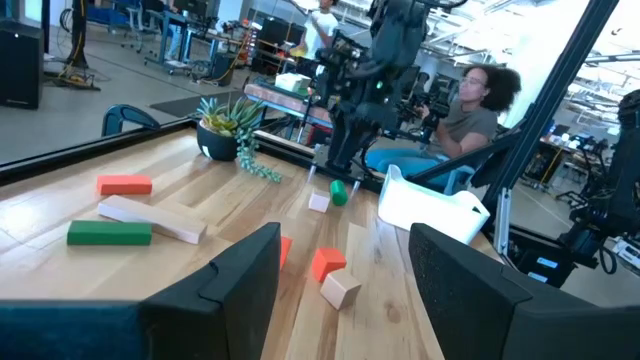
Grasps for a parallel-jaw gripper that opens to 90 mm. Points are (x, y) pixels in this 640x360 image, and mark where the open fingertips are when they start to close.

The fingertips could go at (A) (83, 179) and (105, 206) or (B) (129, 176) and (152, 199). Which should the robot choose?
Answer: B

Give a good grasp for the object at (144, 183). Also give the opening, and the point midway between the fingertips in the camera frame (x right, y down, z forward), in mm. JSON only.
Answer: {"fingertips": [[91, 184], [155, 191]], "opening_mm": 76, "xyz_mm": [-269, 7, 439]}

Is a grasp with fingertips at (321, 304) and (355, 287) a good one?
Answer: Yes

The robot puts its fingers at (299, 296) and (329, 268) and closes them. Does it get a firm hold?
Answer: No

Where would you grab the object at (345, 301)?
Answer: [[318, 303], [363, 294]]

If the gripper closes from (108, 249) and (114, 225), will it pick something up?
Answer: Yes

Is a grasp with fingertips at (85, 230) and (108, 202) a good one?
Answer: No

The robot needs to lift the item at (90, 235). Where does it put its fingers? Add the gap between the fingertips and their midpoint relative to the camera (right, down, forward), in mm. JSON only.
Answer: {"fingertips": [[59, 237], [156, 237]], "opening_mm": 88, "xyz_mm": [-226, 58, 345]}

